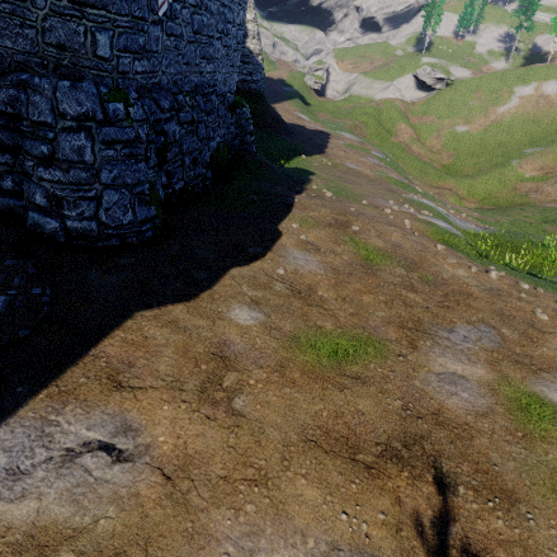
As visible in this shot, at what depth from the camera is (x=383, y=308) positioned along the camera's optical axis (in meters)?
8.19

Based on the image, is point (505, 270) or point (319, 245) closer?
point (319, 245)

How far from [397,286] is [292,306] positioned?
2902 millimetres

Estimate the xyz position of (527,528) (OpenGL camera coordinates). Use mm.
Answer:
(2860, -2837, -4665)

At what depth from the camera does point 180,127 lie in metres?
10.6

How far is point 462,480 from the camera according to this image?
509cm

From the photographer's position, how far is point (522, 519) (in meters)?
4.75

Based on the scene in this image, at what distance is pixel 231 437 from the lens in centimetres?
495

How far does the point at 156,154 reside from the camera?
9.57 m

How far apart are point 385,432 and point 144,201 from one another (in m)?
6.27

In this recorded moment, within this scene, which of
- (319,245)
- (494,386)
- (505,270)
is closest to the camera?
(494,386)

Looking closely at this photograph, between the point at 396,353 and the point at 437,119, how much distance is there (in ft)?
220

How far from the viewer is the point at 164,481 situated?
434 cm

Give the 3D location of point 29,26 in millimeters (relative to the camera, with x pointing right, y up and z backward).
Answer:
(-4616, 4750, -7642)

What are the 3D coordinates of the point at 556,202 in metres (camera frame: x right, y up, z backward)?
(33.25, 9.16, -45.23)

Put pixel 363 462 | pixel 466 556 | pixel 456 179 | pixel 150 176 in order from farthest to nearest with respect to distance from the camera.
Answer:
pixel 456 179
pixel 150 176
pixel 363 462
pixel 466 556

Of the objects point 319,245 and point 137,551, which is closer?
point 137,551

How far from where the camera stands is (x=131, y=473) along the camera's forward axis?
4358 millimetres

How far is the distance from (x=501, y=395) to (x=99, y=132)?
8.43 meters

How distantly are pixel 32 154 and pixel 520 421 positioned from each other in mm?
9502

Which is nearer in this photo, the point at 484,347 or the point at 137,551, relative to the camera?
the point at 137,551

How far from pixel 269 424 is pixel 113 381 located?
78.6 inches

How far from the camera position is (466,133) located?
2389 inches
